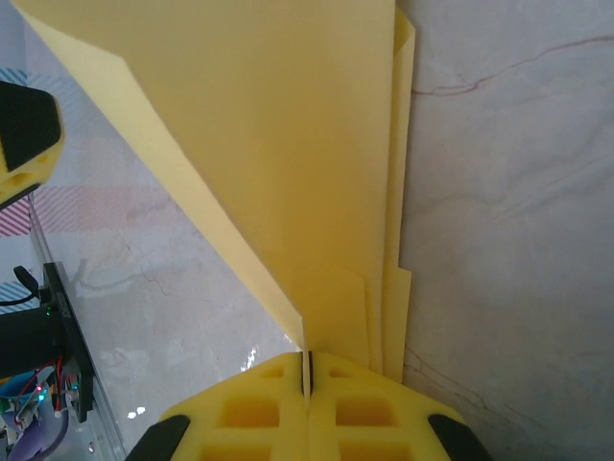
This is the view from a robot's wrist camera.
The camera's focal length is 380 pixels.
Q: How far is the sheet at (289, 144) displaced sideways from the gripper fingers? (Unit: centimeters) Answer in a sentence.
A: Centering the tool tip on the sheet at (289, 144) calls for a sideways translation of 0.4 centimeters left.
Q: Distance from the jaw tips to the sheet at (289, 144) along the approach axis? (Unit: centimeters) Answer in a sentence.
A: The approach depth from the fingertips to the sheet at (289, 144) is about 0.5 centimeters.
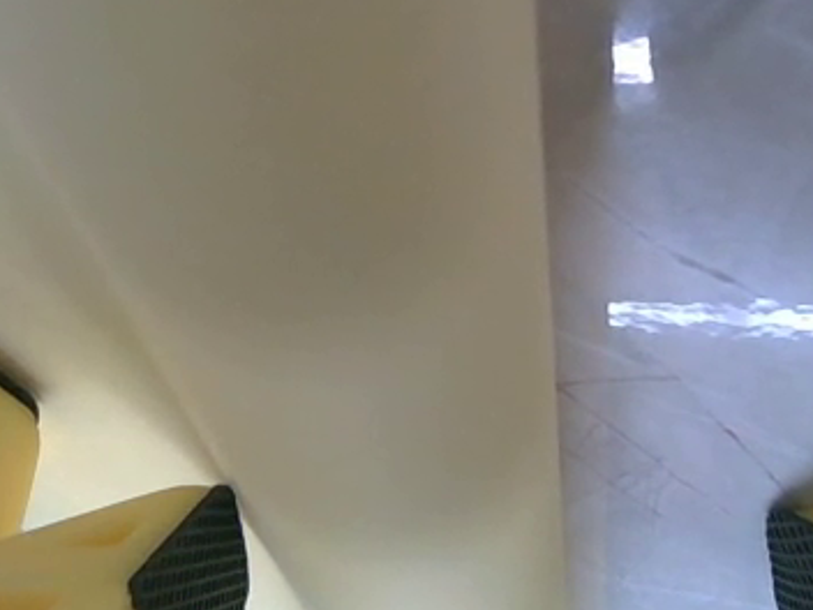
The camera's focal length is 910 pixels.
Q: How far is the sheet at (241, 47) displaced sideways from the gripper fingers? (Unit: centimeters) Answer in a sentence.
A: Centering the tool tip on the sheet at (241, 47) calls for a sideways translation of 2.0 centimeters left.
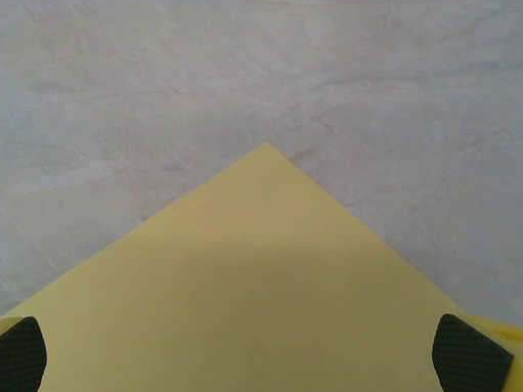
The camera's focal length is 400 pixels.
Q: How far is the sheet at (258, 298) displaced sideways from the gripper fingers? (Unit: centimeters) Answer in a sentence.
A: Centering the tool tip on the sheet at (258, 298) calls for a sideways translation of 0.9 centimeters right.
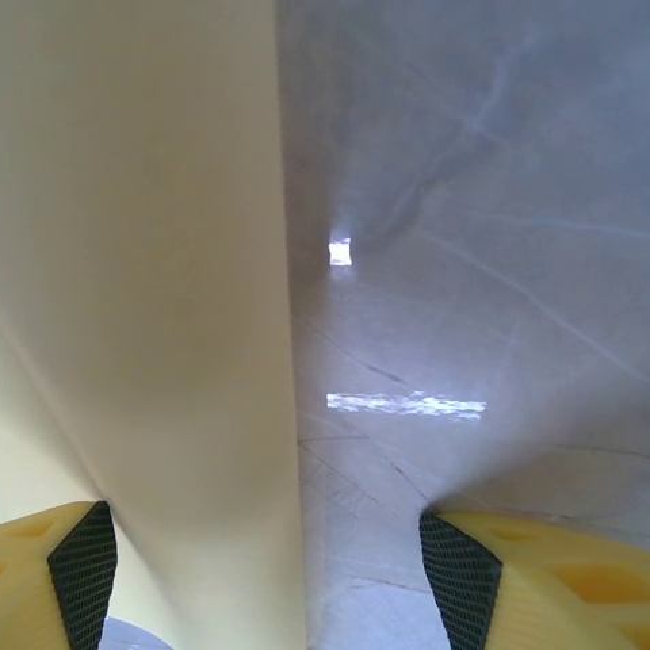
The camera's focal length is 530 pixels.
Q: How far is the paper at (110, 271) displaced sideways from the gripper fingers? (Unit: centimeters) Answer in a sentence.
A: Centering the tool tip on the paper at (110, 271) calls for a sideways translation of 2.1 centimeters left.
